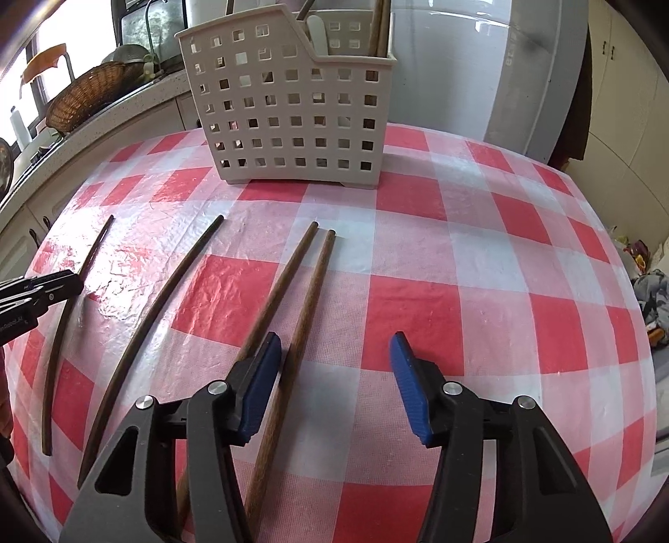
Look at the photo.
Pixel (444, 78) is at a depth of 34.0 cm.
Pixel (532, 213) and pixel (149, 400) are 31.1 cm apart.
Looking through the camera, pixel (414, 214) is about 18.6 cm away.
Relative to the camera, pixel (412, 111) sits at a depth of 46.1 cm.
